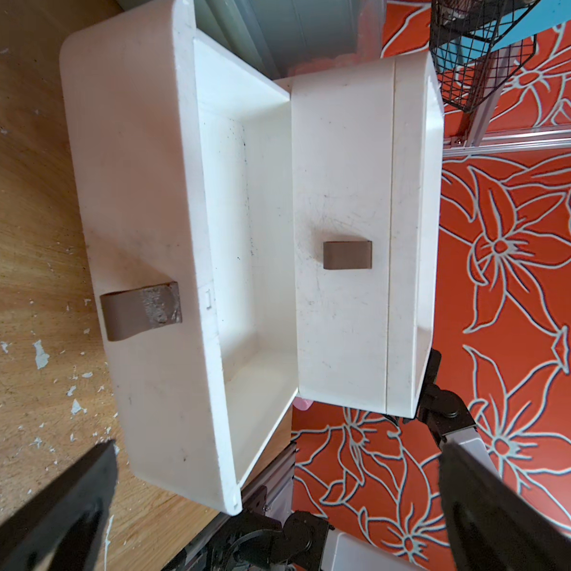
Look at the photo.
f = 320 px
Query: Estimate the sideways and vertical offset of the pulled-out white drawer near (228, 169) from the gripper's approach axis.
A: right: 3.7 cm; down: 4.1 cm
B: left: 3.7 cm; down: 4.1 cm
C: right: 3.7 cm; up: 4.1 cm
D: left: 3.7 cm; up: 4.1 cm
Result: D
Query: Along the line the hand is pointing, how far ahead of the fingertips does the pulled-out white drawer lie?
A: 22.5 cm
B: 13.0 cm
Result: A
